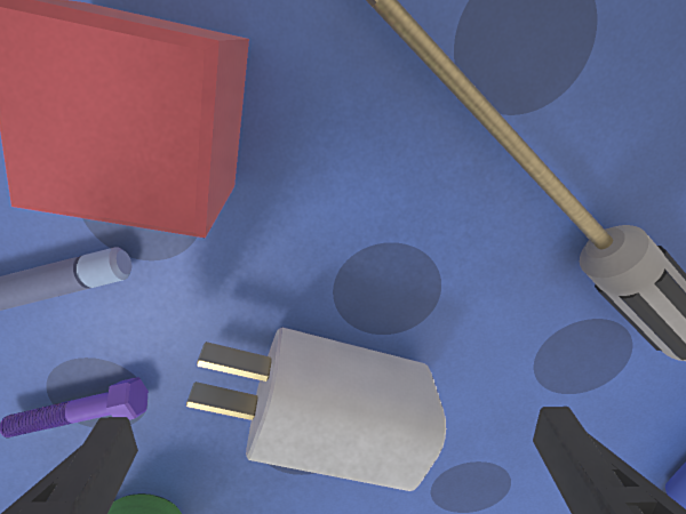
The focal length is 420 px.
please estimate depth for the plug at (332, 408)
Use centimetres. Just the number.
8.8
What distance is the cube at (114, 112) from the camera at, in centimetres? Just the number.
5.5
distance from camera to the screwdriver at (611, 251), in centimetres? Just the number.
8.9
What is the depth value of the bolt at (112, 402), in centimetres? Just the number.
10.5
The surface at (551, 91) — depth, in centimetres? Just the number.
8.4
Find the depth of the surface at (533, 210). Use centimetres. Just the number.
9.6
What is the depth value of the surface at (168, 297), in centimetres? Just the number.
10.2
